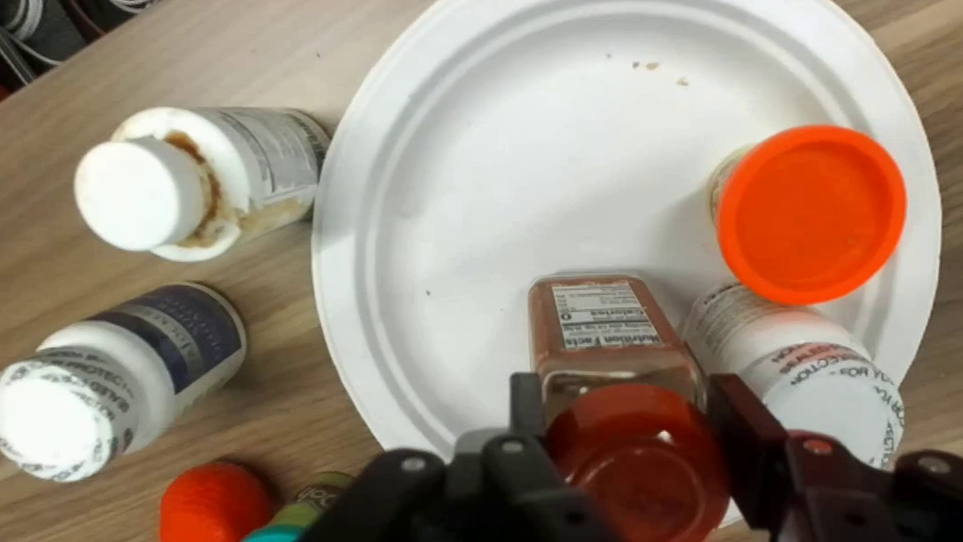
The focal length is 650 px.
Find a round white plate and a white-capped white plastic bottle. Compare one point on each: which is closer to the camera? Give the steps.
Round white plate: pixel (546, 119), depth ≈ 23.4 cm
White-capped white plastic bottle: pixel (198, 179), depth ≈ 16.6 cm
Comparison: 16.6 < 23.4
Closer: white-capped white plastic bottle
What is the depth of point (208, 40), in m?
0.238
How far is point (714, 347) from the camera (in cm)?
21.0
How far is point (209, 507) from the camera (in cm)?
25.5
